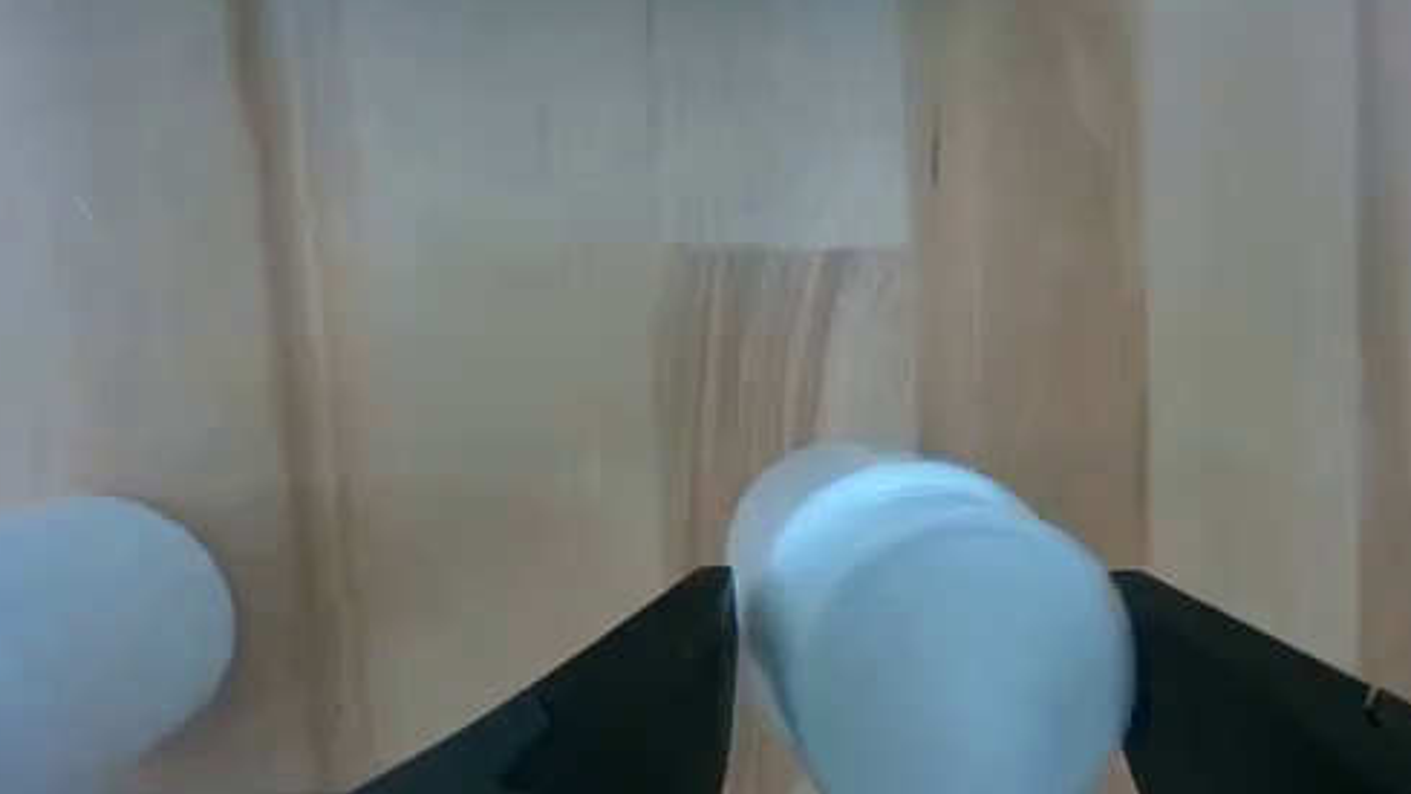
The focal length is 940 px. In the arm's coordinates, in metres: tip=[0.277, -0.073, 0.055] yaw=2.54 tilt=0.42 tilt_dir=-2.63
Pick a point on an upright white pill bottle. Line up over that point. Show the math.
Upright white pill bottle: pixel (919, 656)
Where the gripper would land: (925, 610)
Offset right in the image ≈ -0.007 m
Offset up in the image ≈ -0.001 m
Image right, in the arm's axes = (cos(yaw), sin(yaw)) = (cos(2.54), sin(2.54)) = (-0.824, 0.566)
Image up, in the arm's axes = (-sin(yaw), cos(yaw)) = (-0.566, -0.824)
Move = offset right × image right + offset up × image up = -0.007 × (-0.824, 0.566) + (-0.001) × (-0.566, -0.824) = (0.006, -0.003) m
Target = tip + move = (0.277, -0.073) + (0.006, -0.003) = (0.283, -0.076) m
Length of the move = √(0.006² + (-0.003)²) = 0.007 m
Lined up to begin with (within 0.02 m)? 0.007 < 0.02, so yes
